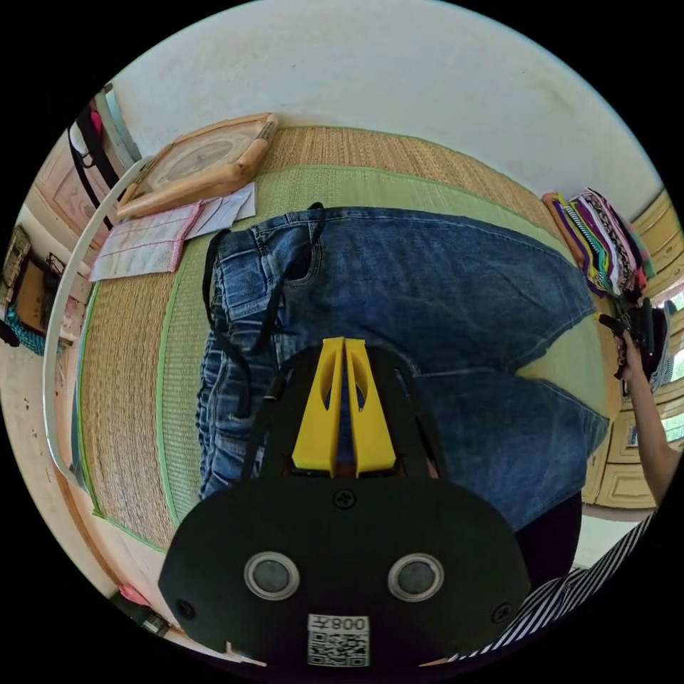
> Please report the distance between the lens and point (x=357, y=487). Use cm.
about 5.0 centimetres
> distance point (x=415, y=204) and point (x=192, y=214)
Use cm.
about 51.6 centimetres
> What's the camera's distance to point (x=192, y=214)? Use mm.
about 303 millimetres
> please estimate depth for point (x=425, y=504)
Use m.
about 0.045 metres
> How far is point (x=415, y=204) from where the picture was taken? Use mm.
about 389 millimetres
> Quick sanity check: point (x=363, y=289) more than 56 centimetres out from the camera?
no
